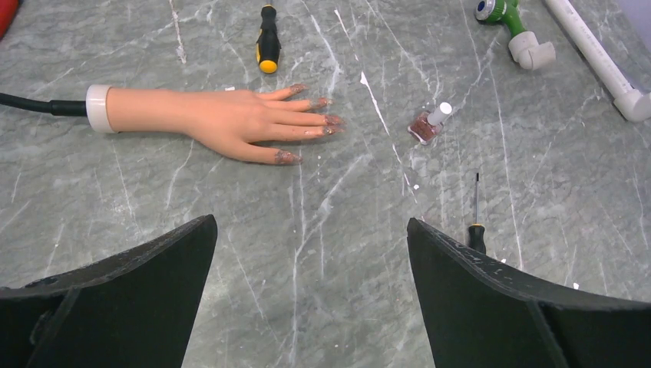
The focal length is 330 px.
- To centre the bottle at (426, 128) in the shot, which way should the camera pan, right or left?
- right
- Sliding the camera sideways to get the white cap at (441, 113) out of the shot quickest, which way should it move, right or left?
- left
